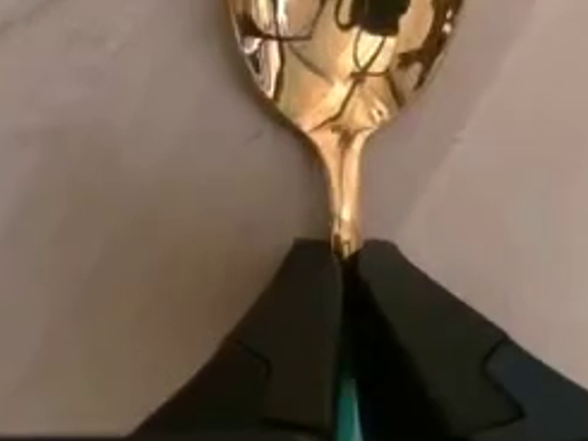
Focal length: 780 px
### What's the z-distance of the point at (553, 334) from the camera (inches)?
4.0 in.

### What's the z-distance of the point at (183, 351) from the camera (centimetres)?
9.2 cm.

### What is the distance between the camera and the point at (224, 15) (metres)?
0.090 m.

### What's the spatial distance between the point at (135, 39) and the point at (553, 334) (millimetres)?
63 mm.

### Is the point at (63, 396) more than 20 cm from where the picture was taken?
No.

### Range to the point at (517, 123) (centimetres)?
9.8 cm.

